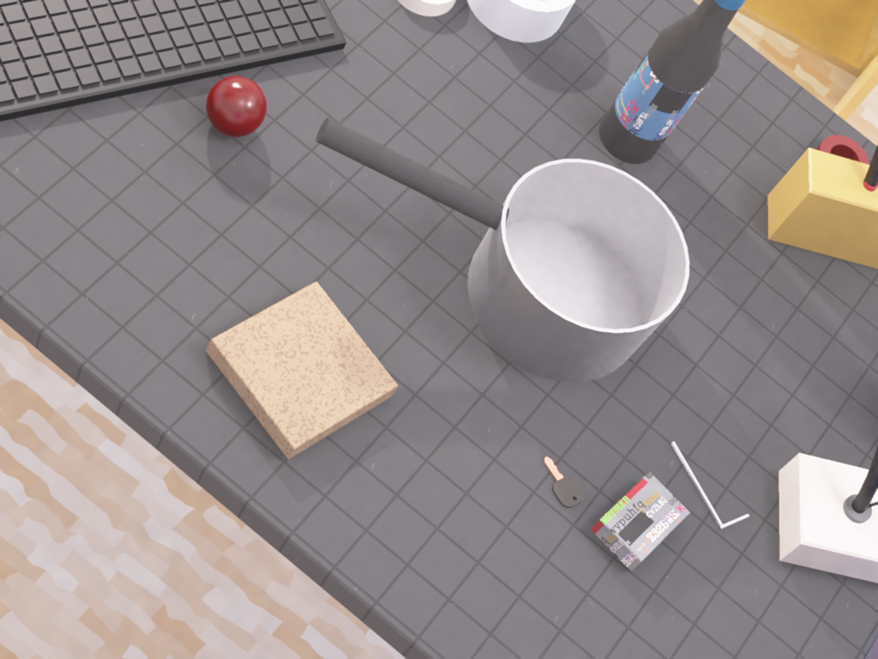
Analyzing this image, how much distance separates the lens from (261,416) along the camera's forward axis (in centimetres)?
145.5

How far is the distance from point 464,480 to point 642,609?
0.18m

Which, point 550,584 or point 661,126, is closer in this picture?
point 550,584

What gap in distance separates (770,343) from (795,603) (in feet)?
0.83

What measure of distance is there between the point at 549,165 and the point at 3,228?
458 millimetres

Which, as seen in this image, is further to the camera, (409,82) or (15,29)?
(409,82)

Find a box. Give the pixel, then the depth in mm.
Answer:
[301,369], 1473 mm

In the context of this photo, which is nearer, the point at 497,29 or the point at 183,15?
the point at 183,15

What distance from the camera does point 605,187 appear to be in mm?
1600

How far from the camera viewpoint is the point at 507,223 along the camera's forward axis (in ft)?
5.32

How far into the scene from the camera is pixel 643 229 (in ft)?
5.28

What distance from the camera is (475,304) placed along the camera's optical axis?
1571 mm

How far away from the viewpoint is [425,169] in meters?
1.50

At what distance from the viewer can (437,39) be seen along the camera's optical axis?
171.5cm

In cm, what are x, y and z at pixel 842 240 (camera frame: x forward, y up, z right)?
(171.3, 8.3, 37.9)

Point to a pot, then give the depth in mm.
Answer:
(561, 252), 1634 mm

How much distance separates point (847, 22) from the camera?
9.816 ft

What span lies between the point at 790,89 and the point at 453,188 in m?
0.49

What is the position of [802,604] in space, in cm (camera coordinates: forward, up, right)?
(153.9, -23.2, 30.6)
